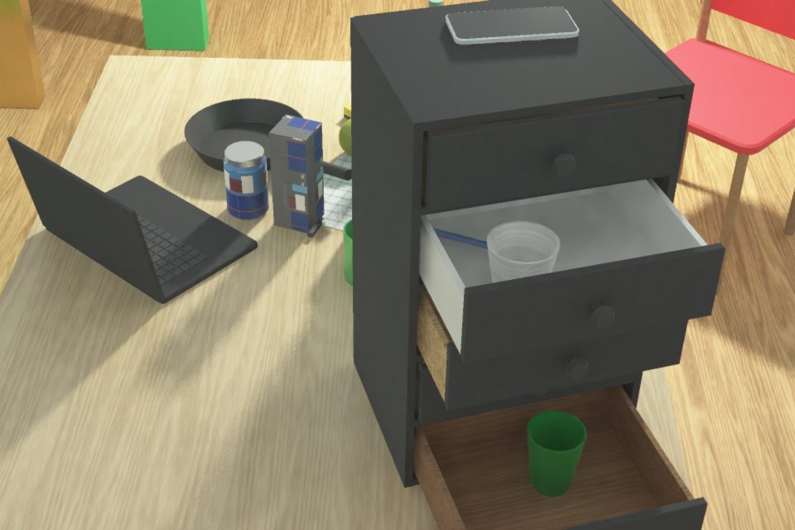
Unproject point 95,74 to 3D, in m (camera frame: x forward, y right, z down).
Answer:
(4.148, -1.013, -0.641)

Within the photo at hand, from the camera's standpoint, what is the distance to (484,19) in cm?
157.9

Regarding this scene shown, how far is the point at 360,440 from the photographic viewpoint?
1.815 metres

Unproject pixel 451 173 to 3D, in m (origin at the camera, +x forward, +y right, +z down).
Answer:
(1.426, 0.063, -0.106)

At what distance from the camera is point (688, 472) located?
2.736m

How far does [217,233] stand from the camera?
220.3 cm

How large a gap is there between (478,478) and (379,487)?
0.458 feet

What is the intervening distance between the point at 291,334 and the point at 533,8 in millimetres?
692

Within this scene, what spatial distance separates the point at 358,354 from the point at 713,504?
1128 mm

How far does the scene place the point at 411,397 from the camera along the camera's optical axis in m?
1.640

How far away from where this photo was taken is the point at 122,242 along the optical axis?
201.0cm

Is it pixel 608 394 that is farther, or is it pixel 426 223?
pixel 608 394

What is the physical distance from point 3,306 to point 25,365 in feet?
0.528

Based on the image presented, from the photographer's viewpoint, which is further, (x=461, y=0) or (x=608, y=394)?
(x=461, y=0)

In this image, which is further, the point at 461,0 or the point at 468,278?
the point at 461,0

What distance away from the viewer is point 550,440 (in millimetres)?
1731

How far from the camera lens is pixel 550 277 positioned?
1376 mm

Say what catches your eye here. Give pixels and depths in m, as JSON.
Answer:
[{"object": "laptop", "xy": [117, 231], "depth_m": 1.996}]
